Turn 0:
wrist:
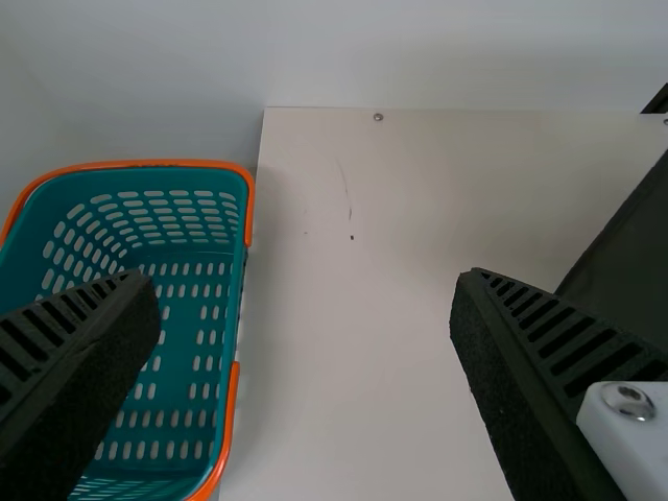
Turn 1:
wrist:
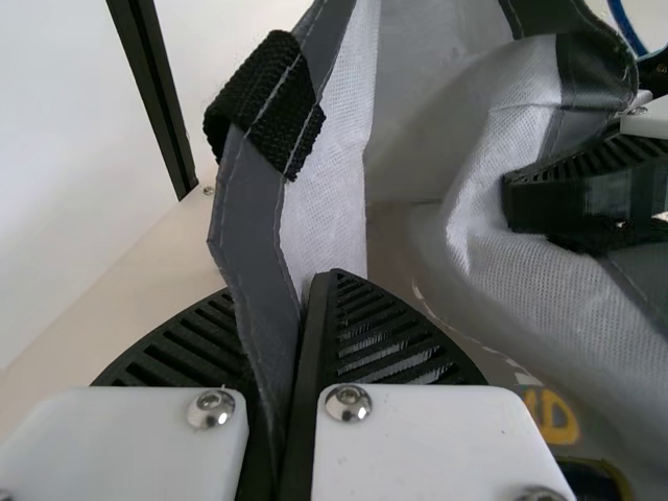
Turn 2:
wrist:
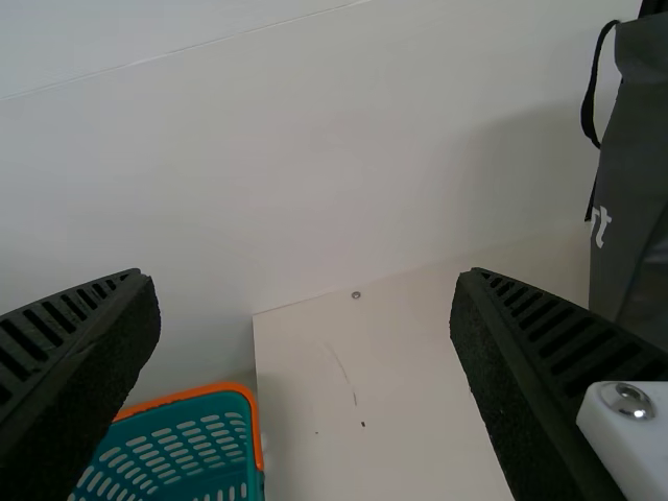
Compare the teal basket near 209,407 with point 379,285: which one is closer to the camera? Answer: the teal basket near 209,407
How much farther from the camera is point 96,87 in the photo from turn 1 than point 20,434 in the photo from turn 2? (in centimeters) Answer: 26.5 centimeters
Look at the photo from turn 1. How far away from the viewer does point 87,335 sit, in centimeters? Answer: approximately 42.7 centimeters
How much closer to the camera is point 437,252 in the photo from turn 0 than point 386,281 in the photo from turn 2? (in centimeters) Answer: 14.8 centimeters
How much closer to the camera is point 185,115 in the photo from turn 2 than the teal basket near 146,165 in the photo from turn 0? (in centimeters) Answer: 7.3 centimeters
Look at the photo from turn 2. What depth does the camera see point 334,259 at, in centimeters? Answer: approximately 61.2 centimeters
